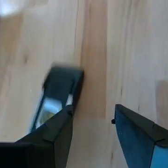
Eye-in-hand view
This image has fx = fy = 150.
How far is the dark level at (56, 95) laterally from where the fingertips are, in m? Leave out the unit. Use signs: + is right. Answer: -0.036
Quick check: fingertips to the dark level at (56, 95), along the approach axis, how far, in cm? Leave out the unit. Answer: 4.3
